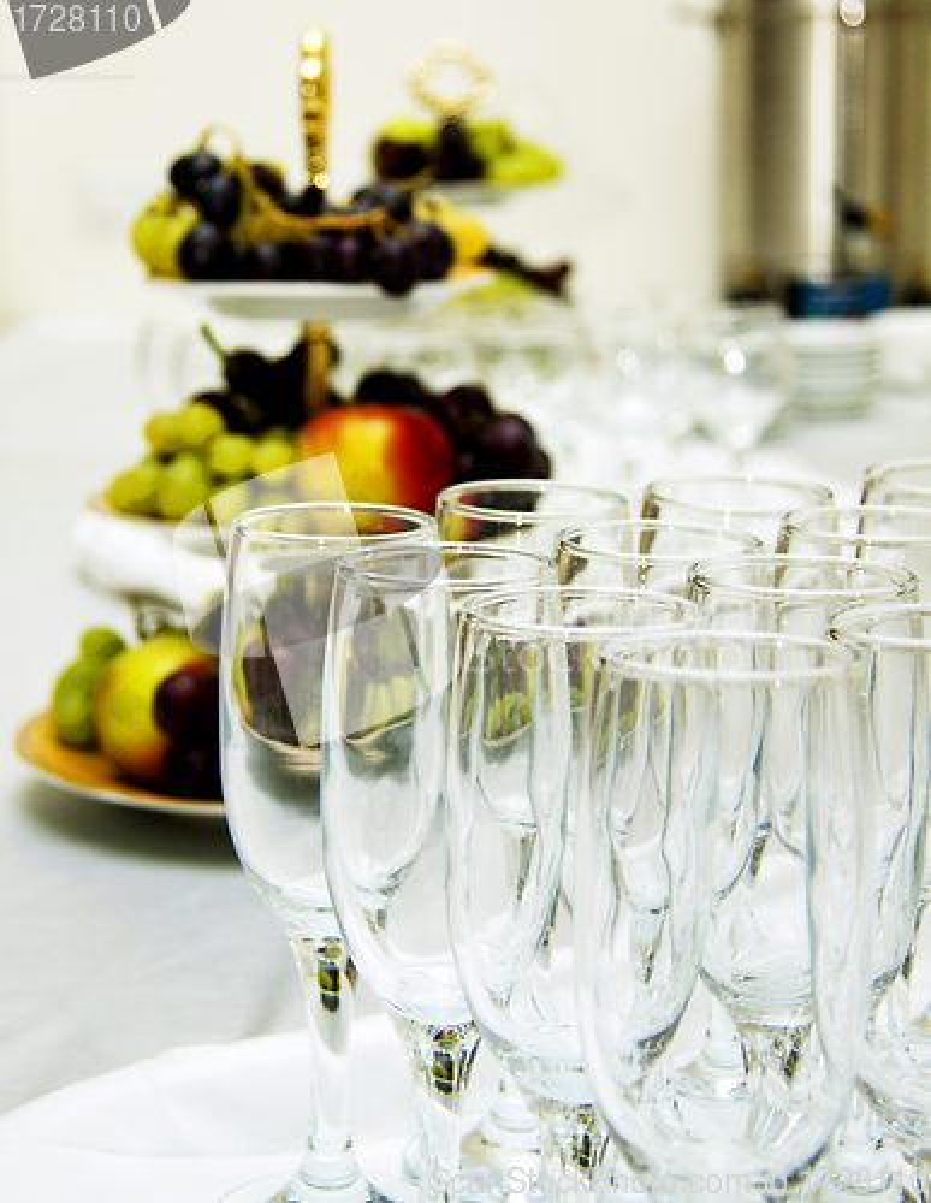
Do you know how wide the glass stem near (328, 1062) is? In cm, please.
1.0 cm
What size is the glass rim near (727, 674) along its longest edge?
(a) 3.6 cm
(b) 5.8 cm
(b)
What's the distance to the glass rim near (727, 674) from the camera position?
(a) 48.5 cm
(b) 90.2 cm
(a)
